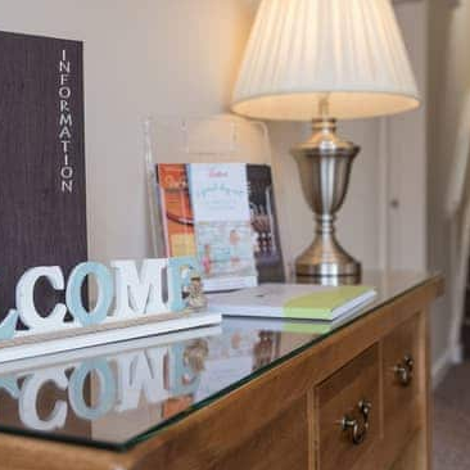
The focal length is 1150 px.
The real-world width of the acrylic leaflet holder located at (215, 198) is close to 0.6 ft.
Of the two, the acrylic leaflet holder located at (215, 198) and the notepad located at (293, 301), the farther is the acrylic leaflet holder.
